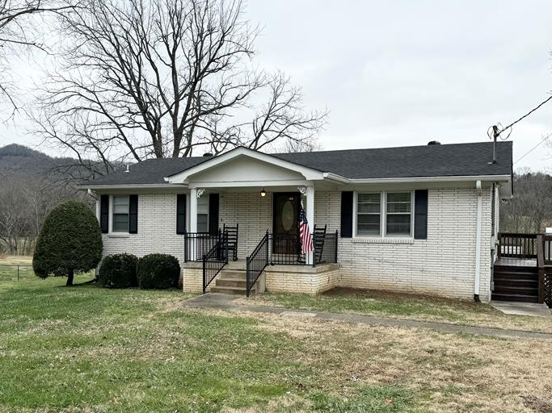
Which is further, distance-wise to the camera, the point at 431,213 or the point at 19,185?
the point at 19,185

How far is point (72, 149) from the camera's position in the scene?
90.0 ft

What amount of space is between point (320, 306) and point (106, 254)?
328 inches

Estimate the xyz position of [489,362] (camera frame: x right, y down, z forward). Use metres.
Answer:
(2.59, 1.91, 6.18)

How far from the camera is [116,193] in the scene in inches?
632

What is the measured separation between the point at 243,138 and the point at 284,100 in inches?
131

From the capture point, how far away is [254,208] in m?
14.9

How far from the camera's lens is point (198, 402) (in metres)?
4.37

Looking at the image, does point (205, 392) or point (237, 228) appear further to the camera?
point (237, 228)

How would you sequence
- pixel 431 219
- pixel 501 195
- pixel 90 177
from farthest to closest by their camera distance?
1. pixel 90 177
2. pixel 501 195
3. pixel 431 219

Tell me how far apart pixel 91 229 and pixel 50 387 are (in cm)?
1100

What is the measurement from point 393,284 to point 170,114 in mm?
20515

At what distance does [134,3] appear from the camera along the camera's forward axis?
97.6ft

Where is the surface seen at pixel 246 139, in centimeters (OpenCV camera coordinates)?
(-174, -395, 3014)

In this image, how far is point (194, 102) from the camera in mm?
30420

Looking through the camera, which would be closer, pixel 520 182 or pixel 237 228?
pixel 237 228

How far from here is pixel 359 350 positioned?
263 inches

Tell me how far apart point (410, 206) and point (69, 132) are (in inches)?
810

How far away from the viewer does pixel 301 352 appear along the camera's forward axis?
21.4ft

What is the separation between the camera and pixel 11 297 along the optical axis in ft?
40.3

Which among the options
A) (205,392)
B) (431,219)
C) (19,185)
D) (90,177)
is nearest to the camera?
(205,392)

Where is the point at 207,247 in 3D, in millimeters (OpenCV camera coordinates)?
(-1955, 1162, 14237)

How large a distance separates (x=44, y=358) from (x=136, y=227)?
10.2 meters
